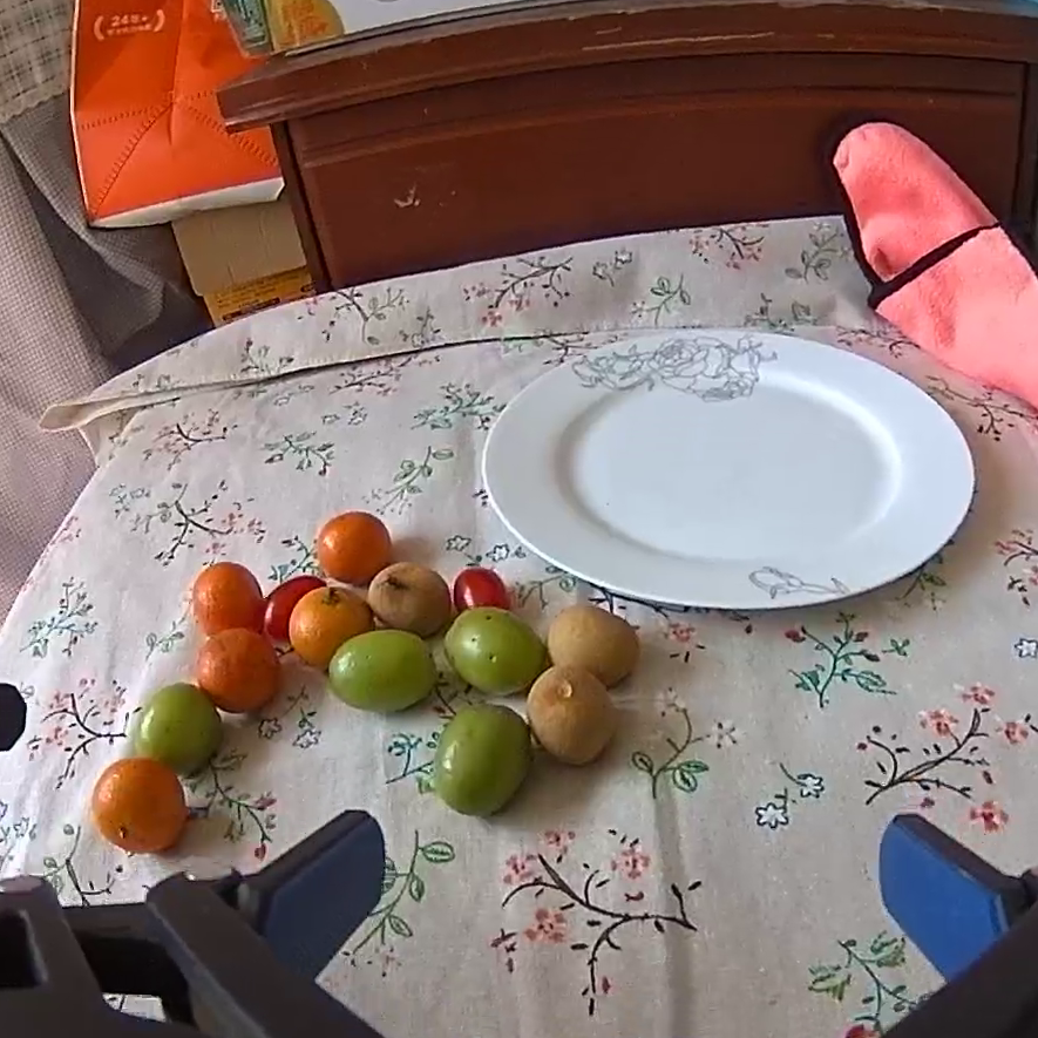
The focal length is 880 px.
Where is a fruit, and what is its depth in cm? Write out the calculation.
Location: (409, 651)
Opposite edges: (382, 630), (382, 713)
Size in pixels = 713 − 630 = 83 px
Actual size ≈ 2.8 cm
Depth = focal length × actual size ÷ size in pixels = 880 × 2.8 ÷ 83 = 29.7 cm
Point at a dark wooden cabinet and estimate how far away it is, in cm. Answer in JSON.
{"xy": [666, 149], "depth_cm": 44.4}
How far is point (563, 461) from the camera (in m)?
0.37
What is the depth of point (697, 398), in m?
0.41
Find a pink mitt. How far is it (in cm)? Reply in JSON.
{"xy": [997, 309], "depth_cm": 41.8}
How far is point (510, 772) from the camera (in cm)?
25.1
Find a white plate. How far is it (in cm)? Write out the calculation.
Location: (726, 467)
Opposite edges: (479, 470), (975, 470)
Size in pixels = 975 − 479 = 496 px
Actual size ≈ 20.6 cm
Depth = focal length × actual size ÷ size in pixels = 880 × 20.6 ÷ 496 = 36.5 cm
